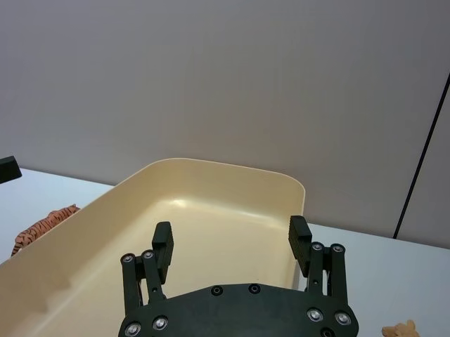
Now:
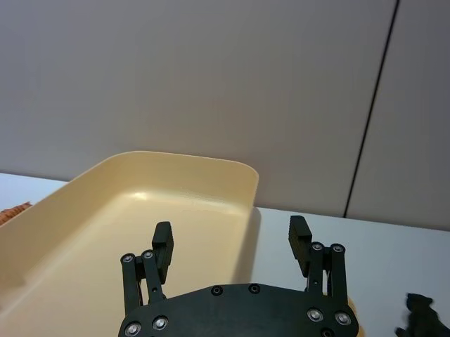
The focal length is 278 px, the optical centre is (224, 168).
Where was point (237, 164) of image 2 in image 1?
[281, 176]
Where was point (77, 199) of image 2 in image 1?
[120, 204]
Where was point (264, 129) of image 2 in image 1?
[312, 141]
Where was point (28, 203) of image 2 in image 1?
[74, 206]
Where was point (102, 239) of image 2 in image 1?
[142, 246]
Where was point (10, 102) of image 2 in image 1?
[61, 106]
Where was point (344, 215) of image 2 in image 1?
[394, 236]
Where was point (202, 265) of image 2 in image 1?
[244, 281]
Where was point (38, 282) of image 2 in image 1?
[81, 286]
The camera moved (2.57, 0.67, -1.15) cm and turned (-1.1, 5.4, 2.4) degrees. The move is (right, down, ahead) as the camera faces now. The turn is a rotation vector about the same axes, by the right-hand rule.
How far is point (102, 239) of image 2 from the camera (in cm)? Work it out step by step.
Match in image 1: (142, 246)
Lens distortion: small
Corrected for the turn = (142, 246) rotated by (1.1, -5.4, -2.4) degrees = (117, 247)
Disparity in x = 117 - 102 = 15 px
Pixels from centre = 117 - 224 = -107 px
Depth = (focal length × move right - pixels from centre × move ahead) / disparity = (278 × 2.57 - (-107) × (-1.15)) / 15 = (714.46 - 123.05) / 15 = 591.41 / 15 = 39.4 cm
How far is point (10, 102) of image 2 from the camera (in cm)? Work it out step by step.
Match in image 1: (61, 106)
Lens distortion: small
Corrected for the turn = (61, 106) rotated by (1.1, -5.4, -2.4) degrees = (20, 104)
Disparity in x = 20 - 10 = 10 px
Pixels from centre = 20 - 224 = -204 px
Depth = (focal length × move right - pixels from centre × move ahead) / disparity = (278 × 2.57 - (-204) × (-1.15)) / 10 = (714.46 - 234.6) / 10 = 479.86 / 10 = 48.0 cm
